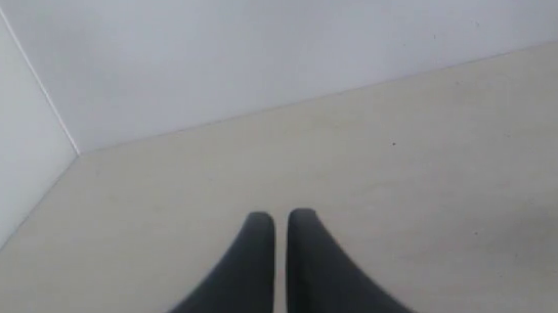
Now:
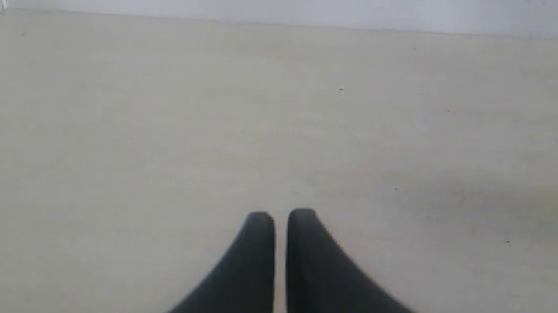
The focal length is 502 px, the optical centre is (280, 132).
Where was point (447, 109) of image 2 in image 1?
[506, 136]
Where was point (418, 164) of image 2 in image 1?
[490, 200]
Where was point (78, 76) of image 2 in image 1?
[150, 198]
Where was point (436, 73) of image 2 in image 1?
[484, 101]
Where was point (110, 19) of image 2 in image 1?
[167, 138]
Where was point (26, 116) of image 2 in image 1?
[113, 249]
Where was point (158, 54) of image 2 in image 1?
[215, 158]
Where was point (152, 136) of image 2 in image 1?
[226, 239]
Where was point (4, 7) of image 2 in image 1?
[78, 153]
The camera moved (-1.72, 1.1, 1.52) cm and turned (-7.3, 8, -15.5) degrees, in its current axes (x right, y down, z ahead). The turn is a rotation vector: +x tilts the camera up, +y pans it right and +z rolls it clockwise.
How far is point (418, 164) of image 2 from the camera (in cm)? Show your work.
Same point in image 1: (490, 200)
Lens distortion: small
Corrected for the turn = (490, 200) rotated by (7.3, -8, 15.5) degrees = (394, 176)
Shift in x = 394 - 418 = -24 px
Pixels from centre = 394 - 280 = 114 px
Depth = (focal length · move right - pixels from centre · move ahead) / shift = (502 · (-1.72) - 114 · 1.52) / (-24) = (-863.44 - 173.28) / (-24) = -1036.72 / (-24) = 43.2 cm
